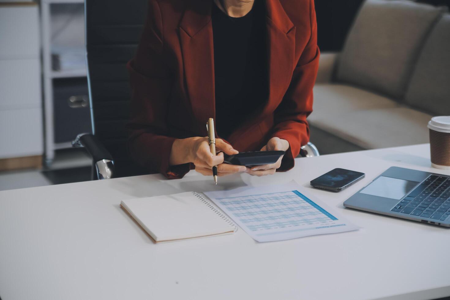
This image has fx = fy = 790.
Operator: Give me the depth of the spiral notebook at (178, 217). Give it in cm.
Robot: 144.5 centimeters
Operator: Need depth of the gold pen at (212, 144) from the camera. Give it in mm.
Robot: 1548 millimeters
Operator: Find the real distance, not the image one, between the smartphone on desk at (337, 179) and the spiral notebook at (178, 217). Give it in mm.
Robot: 382 millimeters
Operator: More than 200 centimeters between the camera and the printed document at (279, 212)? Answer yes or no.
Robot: no
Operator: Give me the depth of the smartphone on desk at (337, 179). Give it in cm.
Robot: 164.3 centimeters
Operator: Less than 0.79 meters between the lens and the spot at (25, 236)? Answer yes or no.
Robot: no
